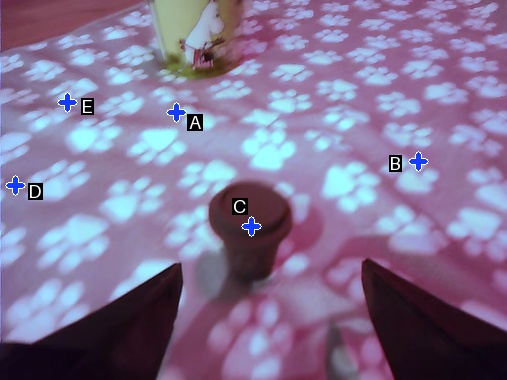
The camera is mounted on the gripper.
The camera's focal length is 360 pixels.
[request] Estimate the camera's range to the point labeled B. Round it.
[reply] approximately 23 cm
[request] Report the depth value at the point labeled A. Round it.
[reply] approximately 26 cm
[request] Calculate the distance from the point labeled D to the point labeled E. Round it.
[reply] approximately 9 cm
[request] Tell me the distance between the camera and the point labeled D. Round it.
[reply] approximately 21 cm
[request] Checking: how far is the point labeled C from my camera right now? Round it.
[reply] approximately 14 cm
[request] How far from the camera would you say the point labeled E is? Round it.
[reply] approximately 27 cm
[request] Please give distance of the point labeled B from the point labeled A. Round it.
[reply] approximately 17 cm
